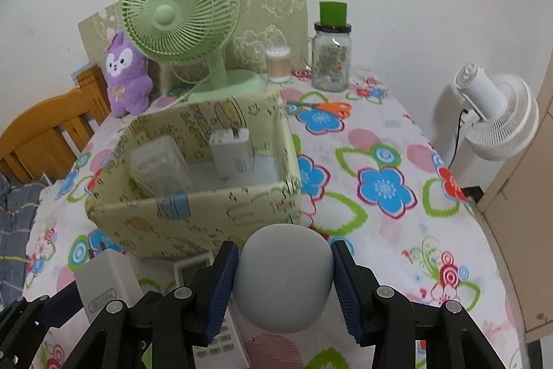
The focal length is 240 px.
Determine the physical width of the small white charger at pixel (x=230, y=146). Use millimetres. 48 mm
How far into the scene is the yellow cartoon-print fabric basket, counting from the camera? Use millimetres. 179 mm
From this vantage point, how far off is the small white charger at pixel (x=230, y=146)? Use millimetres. 263 mm
